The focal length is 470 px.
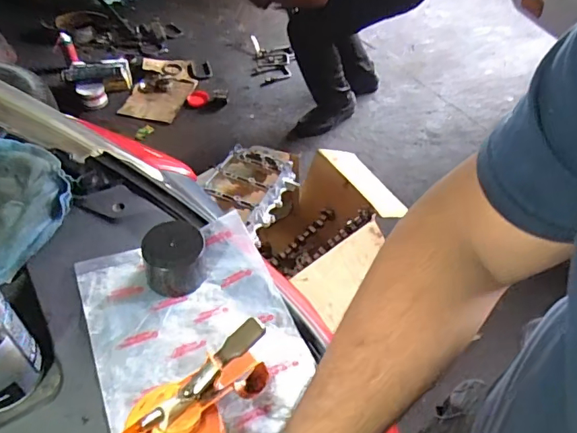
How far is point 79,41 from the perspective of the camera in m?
2.531

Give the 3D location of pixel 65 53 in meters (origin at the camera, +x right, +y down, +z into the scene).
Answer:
(-1.123, -0.828, 2.357)

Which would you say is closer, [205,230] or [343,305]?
[205,230]

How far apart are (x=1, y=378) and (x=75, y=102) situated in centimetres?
200.8

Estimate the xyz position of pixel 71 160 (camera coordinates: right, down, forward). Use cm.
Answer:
(-26.9, -7.1, 58.9)

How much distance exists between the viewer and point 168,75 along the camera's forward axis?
2.354 metres

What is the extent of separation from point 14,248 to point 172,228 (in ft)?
0.551

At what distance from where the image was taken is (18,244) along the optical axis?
1.661 feet

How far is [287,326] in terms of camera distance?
48.4 cm

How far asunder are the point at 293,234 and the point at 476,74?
1.619 metres

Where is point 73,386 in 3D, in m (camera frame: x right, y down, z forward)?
(-0.186, 0.146, 0.424)

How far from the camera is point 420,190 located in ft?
6.215

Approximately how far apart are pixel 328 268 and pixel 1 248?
0.853 metres

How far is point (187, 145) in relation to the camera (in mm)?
2215

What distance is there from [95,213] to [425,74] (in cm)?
231.6

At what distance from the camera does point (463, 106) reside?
2281 mm

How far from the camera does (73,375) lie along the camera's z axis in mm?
430

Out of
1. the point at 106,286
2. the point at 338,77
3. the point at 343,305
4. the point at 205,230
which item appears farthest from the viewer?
the point at 338,77

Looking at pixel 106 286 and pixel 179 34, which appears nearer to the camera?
pixel 106 286

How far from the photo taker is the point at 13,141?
0.569 metres

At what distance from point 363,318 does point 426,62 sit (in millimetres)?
2577

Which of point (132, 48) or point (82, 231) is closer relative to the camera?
point (82, 231)

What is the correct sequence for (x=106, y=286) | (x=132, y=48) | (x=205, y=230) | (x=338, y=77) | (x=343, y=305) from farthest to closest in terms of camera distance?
(x=132, y=48)
(x=338, y=77)
(x=343, y=305)
(x=205, y=230)
(x=106, y=286)
